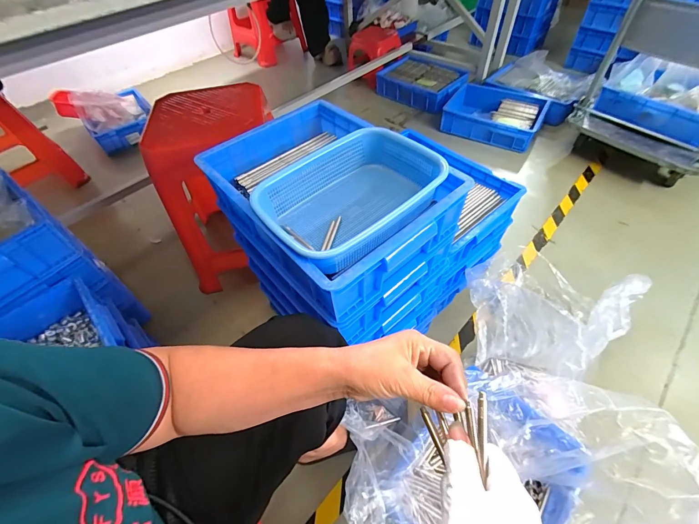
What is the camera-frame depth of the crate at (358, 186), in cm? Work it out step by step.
Edge pixels: (209, 181), (472, 181)
Real size across the line of sight ≈ 48.2 cm
Apparent size = 472 - 209 = 263 px
Focal length ≈ 320 px
Depth = focal length * real size / apparent size = 320 * 48.2 / 263 = 58.6 cm
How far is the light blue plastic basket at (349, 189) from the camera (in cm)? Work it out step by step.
Edge pixels: (283, 242), (417, 143)
Real size across the line of sight ≈ 27.3 cm
Apparent size = sqrt((417 - 283)^2 + (242 - 143)^2) = 167 px
Depth = focal length * real size / apparent size = 320 * 27.3 / 167 = 52.3 cm
